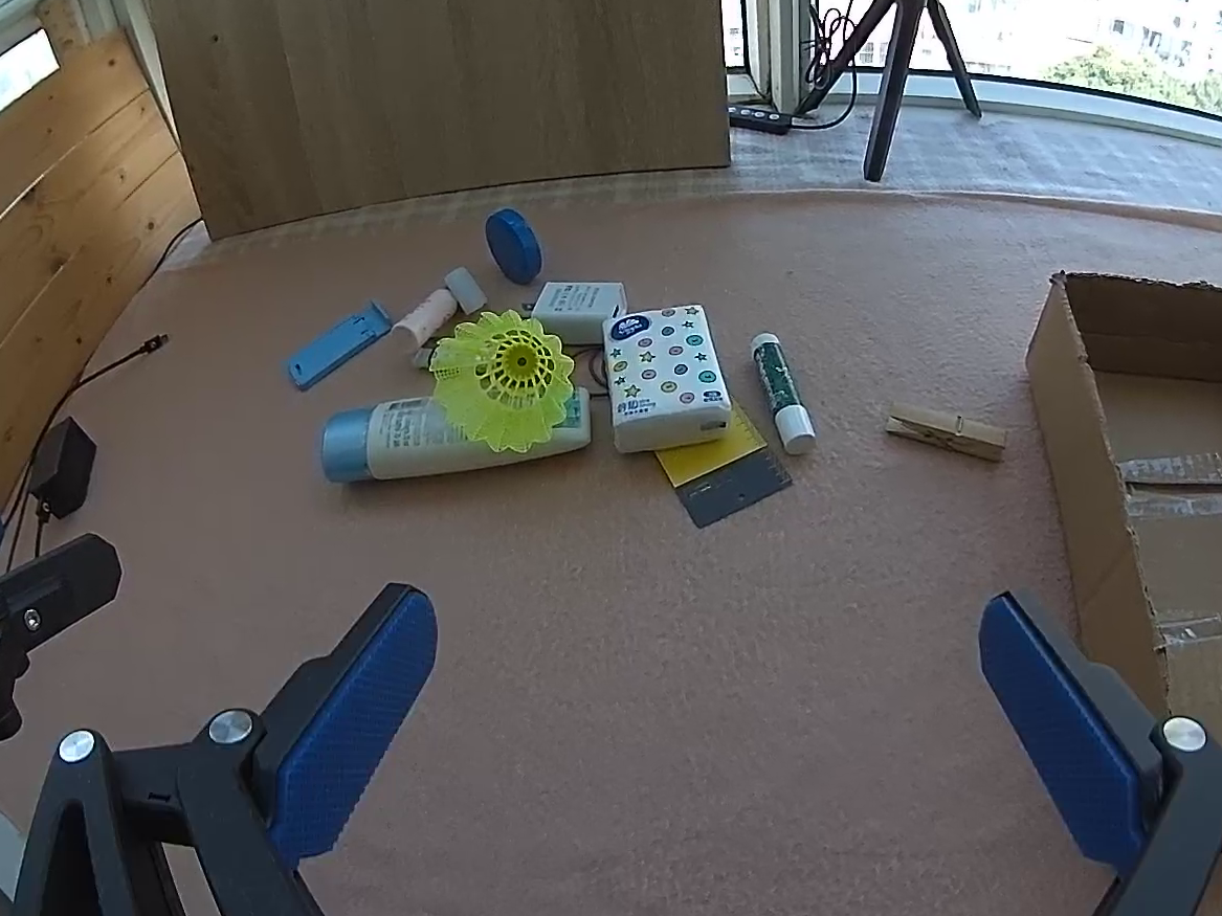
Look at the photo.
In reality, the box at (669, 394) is 53 millimeters wide.
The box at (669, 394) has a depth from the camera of 295 millimeters.
